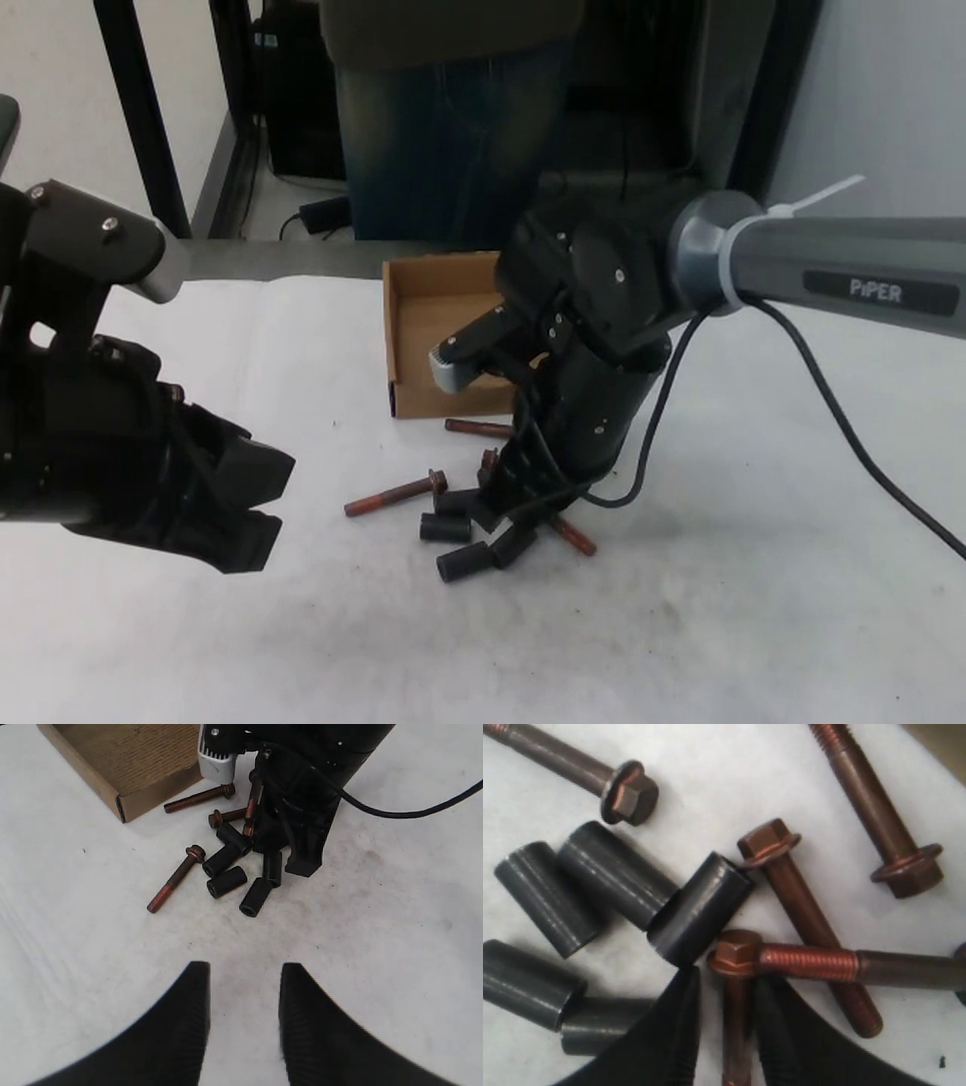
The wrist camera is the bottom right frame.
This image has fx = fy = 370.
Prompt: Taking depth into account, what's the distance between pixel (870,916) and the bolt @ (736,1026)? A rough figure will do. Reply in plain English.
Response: The segment joining pixel (870,916) and the bolt @ (736,1026) has a length of 2 inches.

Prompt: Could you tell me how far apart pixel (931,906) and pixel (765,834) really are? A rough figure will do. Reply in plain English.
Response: The Euclidean distance from pixel (931,906) to pixel (765,834) measures 2 inches.

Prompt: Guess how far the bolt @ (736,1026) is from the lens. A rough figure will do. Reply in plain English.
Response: The camera's distance to the bolt @ (736,1026) comes out to 4 inches.

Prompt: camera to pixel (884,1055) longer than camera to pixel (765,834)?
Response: yep

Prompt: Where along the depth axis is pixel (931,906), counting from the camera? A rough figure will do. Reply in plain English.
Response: The distance from the camera to pixel (931,906) is 5 inches.

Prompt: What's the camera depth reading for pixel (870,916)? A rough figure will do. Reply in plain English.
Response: By my estimate, pixel (870,916) is 5 inches from the camera.

